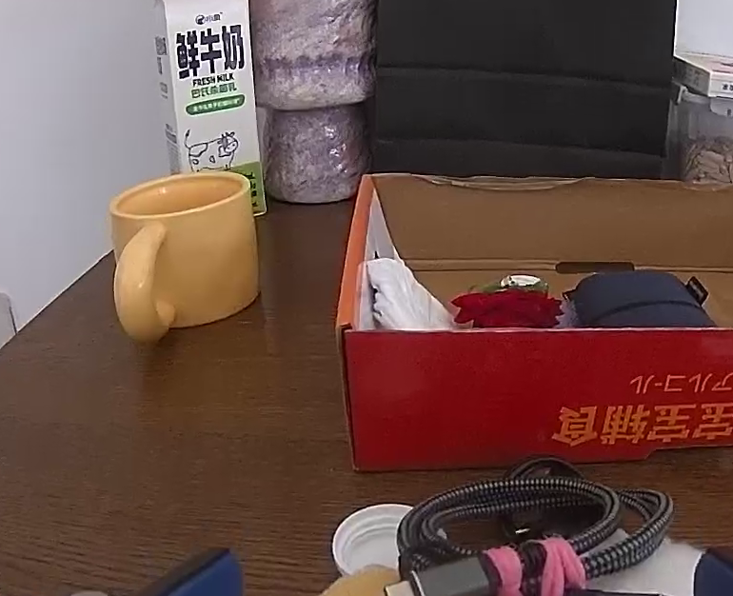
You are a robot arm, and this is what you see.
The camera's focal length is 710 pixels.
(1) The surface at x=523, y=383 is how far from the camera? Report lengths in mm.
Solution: 282mm
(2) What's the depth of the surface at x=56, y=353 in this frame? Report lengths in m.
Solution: 0.433m
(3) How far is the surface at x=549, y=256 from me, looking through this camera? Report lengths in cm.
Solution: 50.0cm
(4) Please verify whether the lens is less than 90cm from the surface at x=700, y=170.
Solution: yes
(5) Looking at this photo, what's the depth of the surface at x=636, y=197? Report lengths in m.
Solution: 0.477m
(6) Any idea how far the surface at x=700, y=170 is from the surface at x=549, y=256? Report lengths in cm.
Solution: 19.6cm
